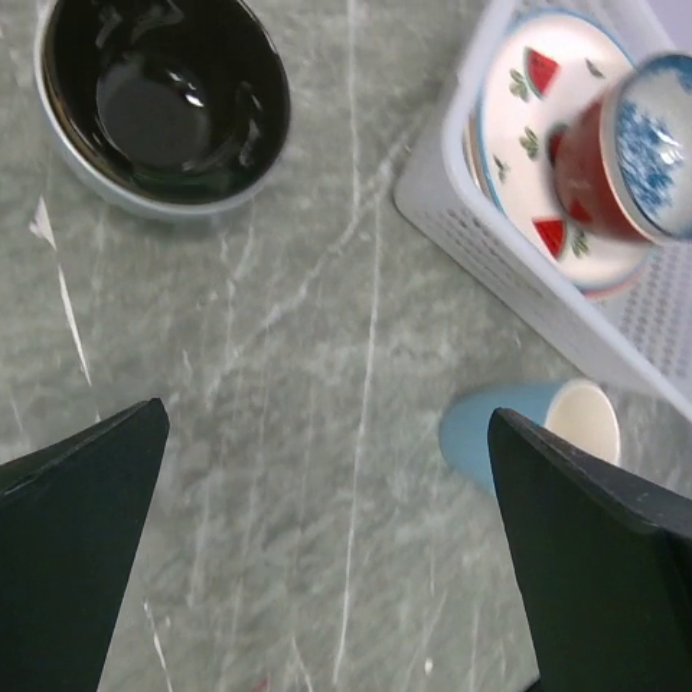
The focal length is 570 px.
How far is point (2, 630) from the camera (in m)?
0.081
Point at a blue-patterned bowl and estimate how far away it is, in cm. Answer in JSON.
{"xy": [676, 173], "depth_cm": 40.7}
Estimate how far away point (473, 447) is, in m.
0.392
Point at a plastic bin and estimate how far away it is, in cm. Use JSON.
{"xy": [661, 339], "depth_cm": 51.2}
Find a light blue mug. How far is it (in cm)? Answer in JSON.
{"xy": [574, 410], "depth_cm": 39.2}
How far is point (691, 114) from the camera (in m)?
0.387
